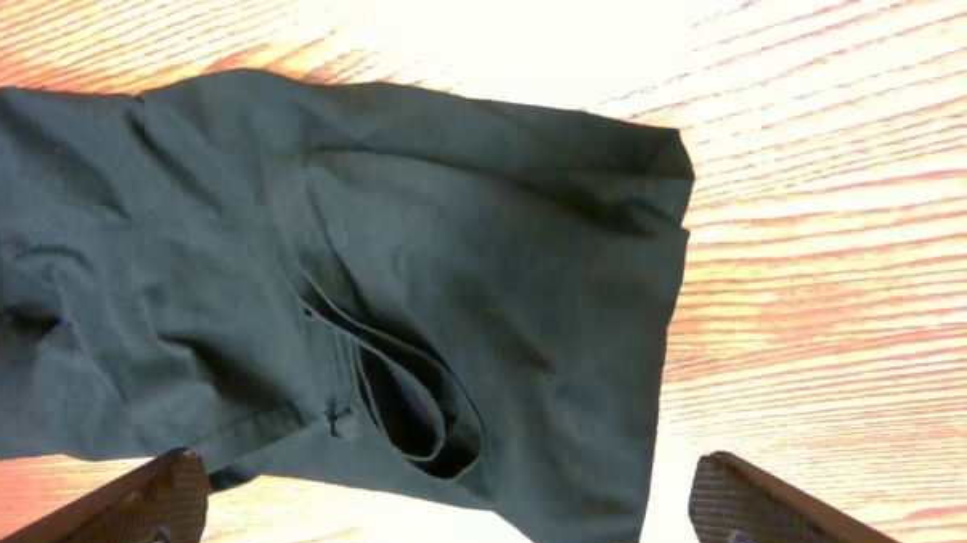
claw tip to the black fabric @ (344, 275) distance: 18.0 cm.
